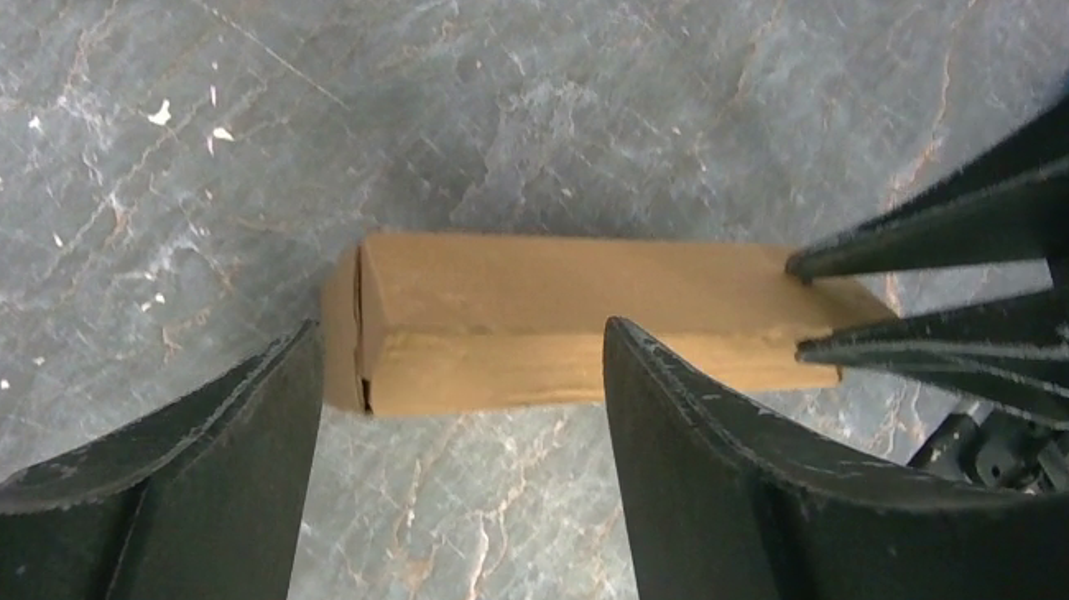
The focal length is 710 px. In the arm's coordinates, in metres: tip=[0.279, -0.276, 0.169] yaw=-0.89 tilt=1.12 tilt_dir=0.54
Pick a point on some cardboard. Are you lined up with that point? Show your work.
Cardboard: at (466, 316)
Spot straight below the gripper: (422, 346)
Error right in the picture ≈ 0.012 m
Error up in the picture ≈ 0.008 m
Picture right, in the arm's axes = (cos(yaw), sin(yaw)) = (cos(-0.89), sin(-0.89)) = (0.629, -0.777)
Picture up, in the arm's axes = (-sin(yaw), cos(yaw)) = (0.777, 0.629)
Move = error right × picture right + error up × picture up = 0.012 × (0.629, -0.777) + 0.008 × (0.777, 0.629) = (0.014, -0.004) m
Target = tip + move = (0.279, -0.276) + (0.014, -0.004) = (0.293, -0.280) m
Distance to move = √(0.014² + (-0.004)²) = 0.015 m
Lined up (within 0.02 m)? 0.015 < 0.02, so yes
